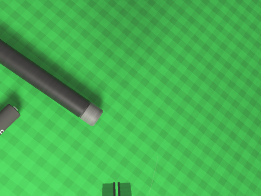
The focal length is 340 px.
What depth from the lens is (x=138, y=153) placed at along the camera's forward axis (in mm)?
229

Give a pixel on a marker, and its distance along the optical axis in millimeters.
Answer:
(32,73), 209 millimeters

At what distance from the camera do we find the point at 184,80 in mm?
250

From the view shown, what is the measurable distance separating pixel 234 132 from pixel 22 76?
156 millimetres

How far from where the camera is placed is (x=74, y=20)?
0.780 feet

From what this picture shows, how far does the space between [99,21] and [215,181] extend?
14.1cm

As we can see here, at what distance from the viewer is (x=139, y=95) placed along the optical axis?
9.38 inches

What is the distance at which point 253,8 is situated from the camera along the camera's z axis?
0.922 ft

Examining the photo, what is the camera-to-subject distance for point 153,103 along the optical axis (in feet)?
0.787

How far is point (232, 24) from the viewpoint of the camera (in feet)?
0.892

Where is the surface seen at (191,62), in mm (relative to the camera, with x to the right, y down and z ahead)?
(46, -27, 255)

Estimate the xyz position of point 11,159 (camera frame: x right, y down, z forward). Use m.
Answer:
(-0.074, 0.038, 0.207)

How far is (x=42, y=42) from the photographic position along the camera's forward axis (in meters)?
0.228
